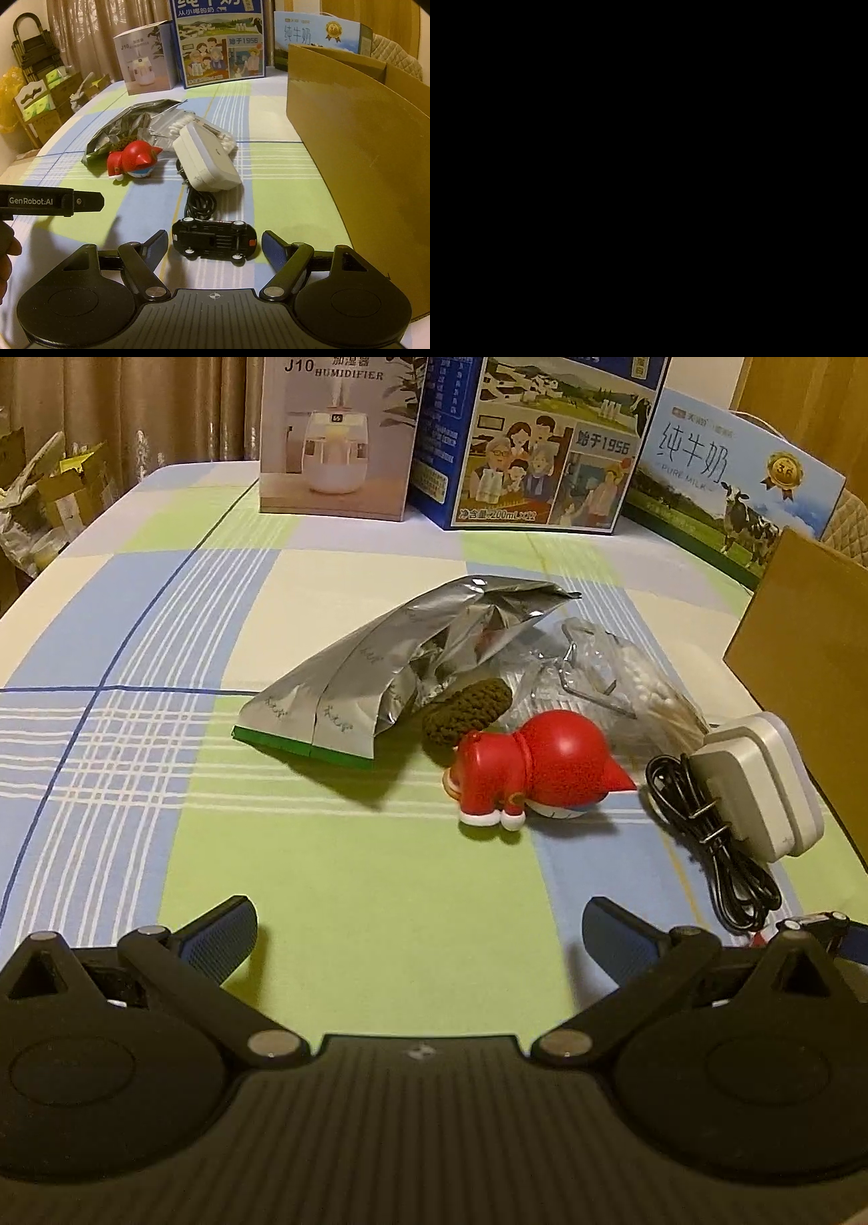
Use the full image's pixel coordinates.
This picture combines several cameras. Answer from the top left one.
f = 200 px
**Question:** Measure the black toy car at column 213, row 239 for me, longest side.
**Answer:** 2.6 in end to end.

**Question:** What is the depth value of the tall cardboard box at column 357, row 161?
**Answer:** Its depth is about 5.2 in.

